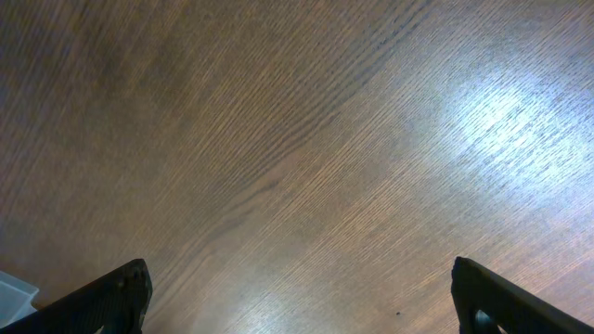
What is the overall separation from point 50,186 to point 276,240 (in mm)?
208

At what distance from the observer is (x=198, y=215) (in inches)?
10.88

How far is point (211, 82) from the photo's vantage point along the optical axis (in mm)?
228

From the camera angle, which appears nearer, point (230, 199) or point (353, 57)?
point (353, 57)

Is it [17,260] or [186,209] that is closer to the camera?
[186,209]

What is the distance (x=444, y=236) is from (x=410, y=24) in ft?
0.621

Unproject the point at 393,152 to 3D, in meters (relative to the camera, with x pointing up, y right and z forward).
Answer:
(0.011, 0.082, 0.248)

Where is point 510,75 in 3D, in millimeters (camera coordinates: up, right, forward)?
(67, 160, 222)

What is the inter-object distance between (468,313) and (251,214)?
212 mm

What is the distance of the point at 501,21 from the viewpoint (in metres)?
0.207

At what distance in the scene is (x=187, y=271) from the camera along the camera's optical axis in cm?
30.4

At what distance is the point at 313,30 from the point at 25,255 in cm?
34.9

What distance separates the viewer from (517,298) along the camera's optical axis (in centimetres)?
6.8

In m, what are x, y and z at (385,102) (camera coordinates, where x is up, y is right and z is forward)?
(0.049, 0.070, 0.232)

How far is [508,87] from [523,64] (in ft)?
0.059

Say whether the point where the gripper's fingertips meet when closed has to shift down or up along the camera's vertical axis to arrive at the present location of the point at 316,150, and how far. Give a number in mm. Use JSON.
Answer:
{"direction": "up", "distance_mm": 47}

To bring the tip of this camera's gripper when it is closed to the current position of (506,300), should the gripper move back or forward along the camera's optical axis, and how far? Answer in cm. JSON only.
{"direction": "back", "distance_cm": 2.6}

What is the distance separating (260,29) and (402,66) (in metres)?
0.106

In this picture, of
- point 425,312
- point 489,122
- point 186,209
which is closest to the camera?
point 489,122

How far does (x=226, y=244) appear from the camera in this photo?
0.949 feet

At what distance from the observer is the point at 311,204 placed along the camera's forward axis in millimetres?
269

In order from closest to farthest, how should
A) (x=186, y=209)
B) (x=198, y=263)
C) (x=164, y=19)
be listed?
1. (x=164, y=19)
2. (x=186, y=209)
3. (x=198, y=263)

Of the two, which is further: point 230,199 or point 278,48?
point 230,199

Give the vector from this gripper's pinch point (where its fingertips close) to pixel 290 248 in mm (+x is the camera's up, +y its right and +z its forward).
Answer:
(-44, -4, 195)

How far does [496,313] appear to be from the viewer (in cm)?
7.0

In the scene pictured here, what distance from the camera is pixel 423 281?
30.4 centimetres

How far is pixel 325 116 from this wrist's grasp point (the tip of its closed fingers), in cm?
16.2
